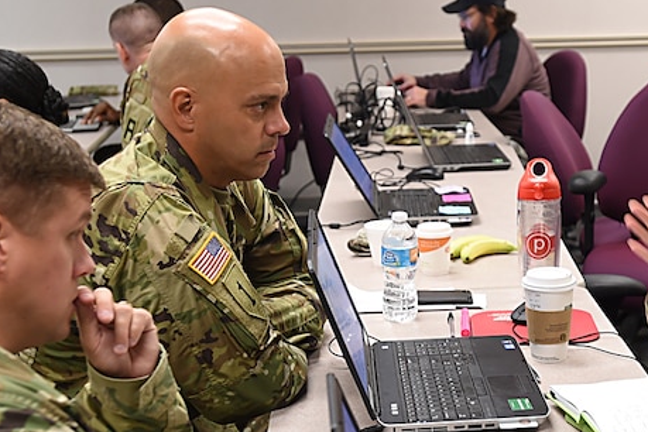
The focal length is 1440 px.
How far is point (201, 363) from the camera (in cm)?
206.9
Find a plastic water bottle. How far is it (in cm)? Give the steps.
Location: (398, 271)
Endpoints: (398, 319), (400, 212)
Apparent size = sqrt((400 - 398)**2 + (319 - 212)**2) = 107 px
True size ~ 17.7 cm
Depth = focal length * true size / apparent size = 1440 * 17.7 / 107 = 238.2 cm
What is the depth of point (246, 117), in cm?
225.4
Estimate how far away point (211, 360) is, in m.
2.063
